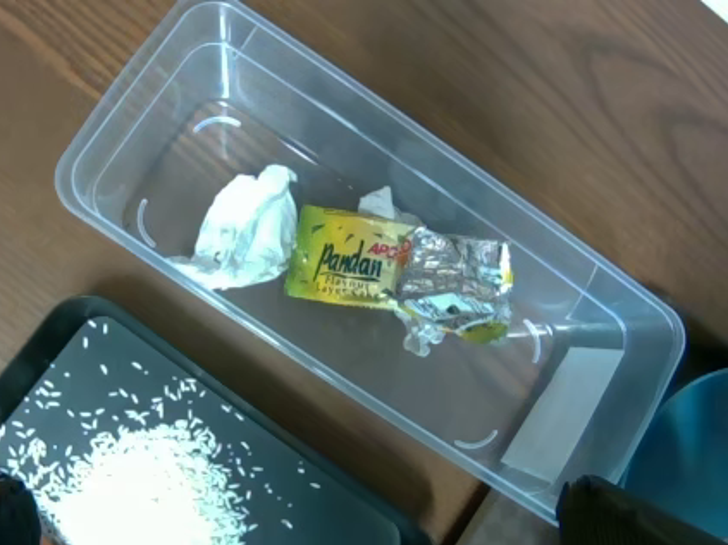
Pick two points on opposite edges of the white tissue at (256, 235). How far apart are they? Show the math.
True size ≈ 5.5 cm
Opposite edges: (212, 204), (288, 258)
Apparent size = √((288 − 212)² + (258 − 204)²) = 93 px
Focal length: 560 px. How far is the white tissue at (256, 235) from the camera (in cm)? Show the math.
Depth = focal length × true size ÷ apparent size = 560 × 5.5 ÷ 93 = 33.1 cm
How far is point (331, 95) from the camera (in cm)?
29.4
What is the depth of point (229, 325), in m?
0.360
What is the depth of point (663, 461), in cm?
39.3
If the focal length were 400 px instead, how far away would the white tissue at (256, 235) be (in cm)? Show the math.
Depth = focal length × true size ÷ apparent size = 400 × 5.5 ÷ 93 = 23.7 cm
